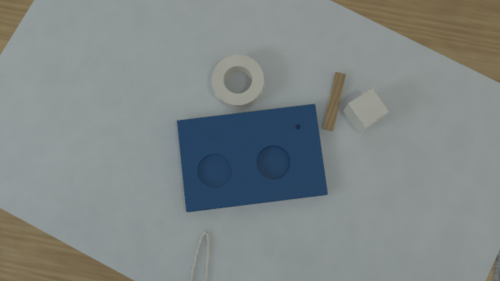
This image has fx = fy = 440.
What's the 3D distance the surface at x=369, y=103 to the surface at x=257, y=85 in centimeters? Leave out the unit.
12.4
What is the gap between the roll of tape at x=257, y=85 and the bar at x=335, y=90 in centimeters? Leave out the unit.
7.6
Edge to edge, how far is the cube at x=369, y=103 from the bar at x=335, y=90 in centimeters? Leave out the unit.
0.6
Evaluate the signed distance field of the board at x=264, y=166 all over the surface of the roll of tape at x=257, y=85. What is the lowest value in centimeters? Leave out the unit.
0.7
